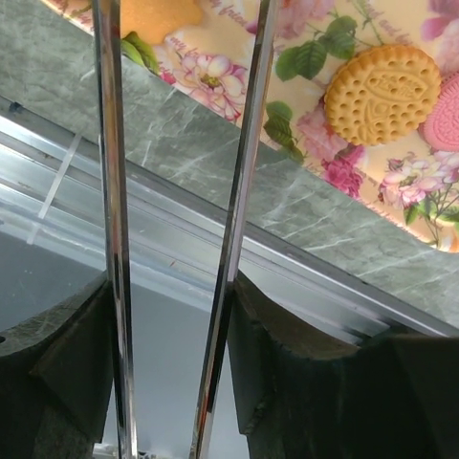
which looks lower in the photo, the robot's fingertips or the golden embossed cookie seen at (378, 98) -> the robot's fingertips
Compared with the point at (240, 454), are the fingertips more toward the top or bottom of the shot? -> top
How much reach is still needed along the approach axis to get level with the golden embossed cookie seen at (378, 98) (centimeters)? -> about 7.3 centimeters
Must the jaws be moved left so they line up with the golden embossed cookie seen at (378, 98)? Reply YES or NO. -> NO
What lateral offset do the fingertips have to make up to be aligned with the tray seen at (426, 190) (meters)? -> right by 0.147 meters
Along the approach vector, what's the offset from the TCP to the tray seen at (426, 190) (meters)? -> about 0.078 meters
